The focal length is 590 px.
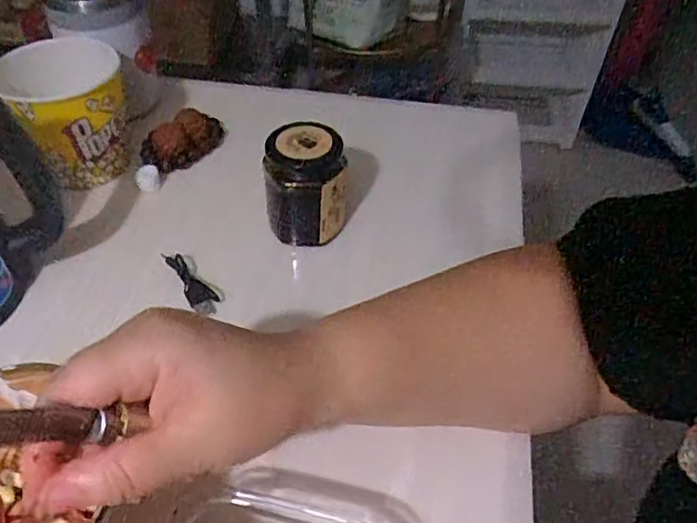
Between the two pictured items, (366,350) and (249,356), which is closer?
(249,356)

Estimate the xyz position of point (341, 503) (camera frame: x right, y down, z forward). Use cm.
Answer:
(-0.4, 14.2, 35.1)

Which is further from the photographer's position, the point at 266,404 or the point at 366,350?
the point at 366,350

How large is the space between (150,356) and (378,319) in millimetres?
137

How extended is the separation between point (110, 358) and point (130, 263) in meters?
0.311

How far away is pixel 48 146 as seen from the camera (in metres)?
0.491

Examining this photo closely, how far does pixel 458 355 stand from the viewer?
0.342m

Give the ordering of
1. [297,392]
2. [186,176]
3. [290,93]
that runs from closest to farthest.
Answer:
1. [297,392]
2. [186,176]
3. [290,93]

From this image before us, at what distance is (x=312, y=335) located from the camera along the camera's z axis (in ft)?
0.995

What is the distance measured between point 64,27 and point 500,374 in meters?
0.492

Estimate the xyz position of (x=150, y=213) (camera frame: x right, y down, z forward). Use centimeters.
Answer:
(-18.4, -4.5, 53.7)

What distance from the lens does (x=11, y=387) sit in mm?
327

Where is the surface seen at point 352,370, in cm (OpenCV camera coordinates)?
(0.2, 5.5, 29.9)

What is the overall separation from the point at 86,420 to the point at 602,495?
1.401 ft

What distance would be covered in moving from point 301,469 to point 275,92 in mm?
434

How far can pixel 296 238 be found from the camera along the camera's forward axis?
1.596 feet

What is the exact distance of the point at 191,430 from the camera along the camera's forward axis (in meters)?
0.240

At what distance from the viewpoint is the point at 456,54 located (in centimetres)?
64.3

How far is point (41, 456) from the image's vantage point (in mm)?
224

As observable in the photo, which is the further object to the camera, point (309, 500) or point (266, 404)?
point (309, 500)

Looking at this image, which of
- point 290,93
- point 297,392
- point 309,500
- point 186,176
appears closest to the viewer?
point 297,392

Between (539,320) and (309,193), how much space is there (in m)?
0.191

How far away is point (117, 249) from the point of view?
518mm
